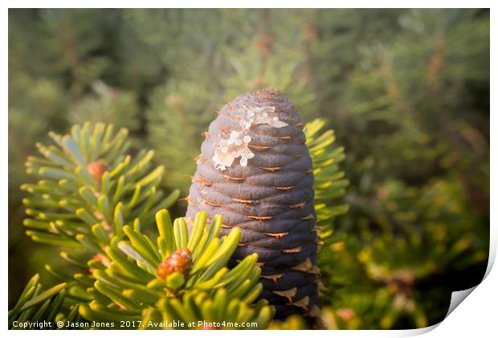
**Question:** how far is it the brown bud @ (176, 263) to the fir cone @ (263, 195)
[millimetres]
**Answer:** 32mm

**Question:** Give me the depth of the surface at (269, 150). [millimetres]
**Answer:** 208mm

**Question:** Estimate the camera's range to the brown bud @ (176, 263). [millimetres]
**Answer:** 188mm

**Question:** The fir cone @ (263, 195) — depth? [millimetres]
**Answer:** 205mm

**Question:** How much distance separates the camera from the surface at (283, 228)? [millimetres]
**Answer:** 207mm

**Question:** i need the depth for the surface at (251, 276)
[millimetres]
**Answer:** 194mm

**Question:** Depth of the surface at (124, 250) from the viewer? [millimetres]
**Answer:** 188mm

